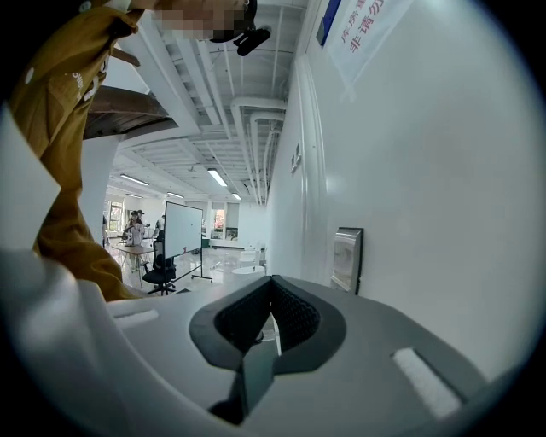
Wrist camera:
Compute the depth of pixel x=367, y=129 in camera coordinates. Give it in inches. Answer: roughly 6.6 in
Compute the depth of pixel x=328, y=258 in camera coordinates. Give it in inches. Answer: roughly 11.5 in
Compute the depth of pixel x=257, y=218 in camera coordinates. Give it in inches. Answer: roughly 99.0 in
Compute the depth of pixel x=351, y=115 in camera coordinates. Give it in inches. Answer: roughly 7.9 in
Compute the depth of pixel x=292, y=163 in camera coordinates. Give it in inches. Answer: roughly 28.4 in
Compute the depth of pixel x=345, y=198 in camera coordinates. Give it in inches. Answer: roughly 9.6 in
